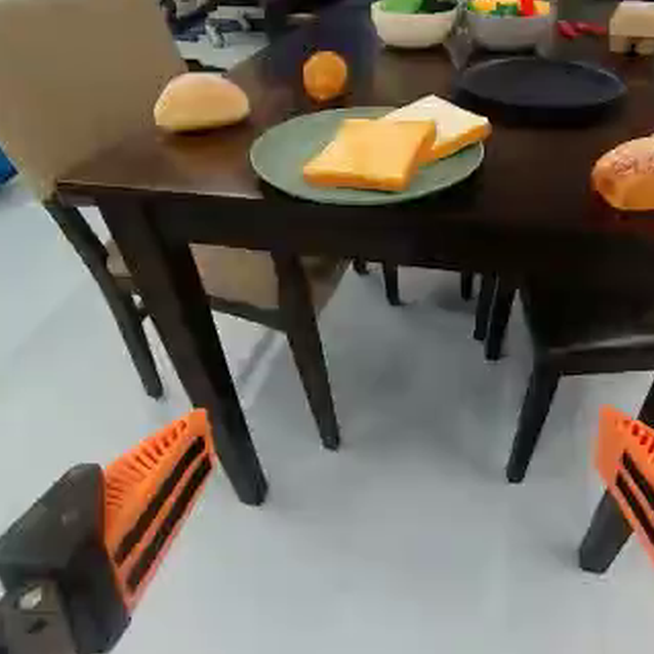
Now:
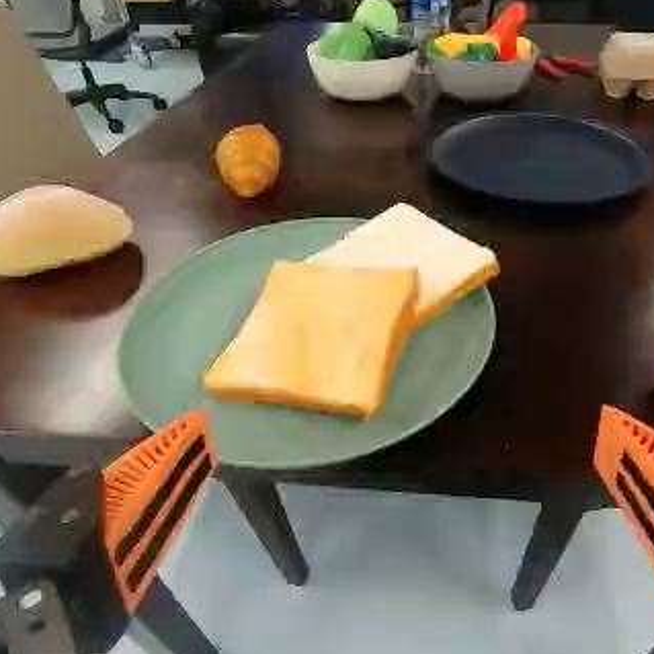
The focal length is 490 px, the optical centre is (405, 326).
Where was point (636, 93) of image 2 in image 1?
[635, 49]
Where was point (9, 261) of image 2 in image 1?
[176, 116]
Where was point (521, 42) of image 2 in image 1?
[542, 3]
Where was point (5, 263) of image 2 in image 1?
[173, 118]
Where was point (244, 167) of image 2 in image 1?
[324, 76]
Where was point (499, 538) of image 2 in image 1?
[498, 433]
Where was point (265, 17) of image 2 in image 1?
out of view
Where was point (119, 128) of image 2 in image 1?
hidden
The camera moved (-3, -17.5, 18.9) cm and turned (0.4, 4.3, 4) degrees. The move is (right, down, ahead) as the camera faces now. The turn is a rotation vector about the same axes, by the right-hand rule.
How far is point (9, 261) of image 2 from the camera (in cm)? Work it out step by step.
Match in image 1: (176, 116)
Lens distortion: small
With the camera's turn undone = (176, 116) rotated by (-0.4, -4.3, -4) degrees = (115, 130)
Disparity in y = 130 − 261 = -131 px
Pixels from centre = 130 − 326 = -196 px
Depth = (focal length × move down − pixels from centre × move ahead) / disparity = (490 × (-17.5) − (-196) × 18.9) / (-131) = (-8575 − (-3704.4)) / (-131) = -4870.6 / (-131) = 37.2 cm
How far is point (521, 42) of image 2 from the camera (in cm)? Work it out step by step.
Match in image 1: (542, 3)
Lens distortion: small
With the camera's turn undone = (542, 3) rotated by (-0.4, -4.3, -4) degrees = (481, 6)
Disparity in x = 481 − 521 = -40 px
Pixels from centre = 481 − 405 = 76 px
Depth = (focal length × move right − pixels from centre × move ahead) / disparity = (490 × (-3) − 76 × 18.9) / (-40) = (-1470 − 1436.4) / (-40) = -2906.4 / (-40) = 72.7 cm
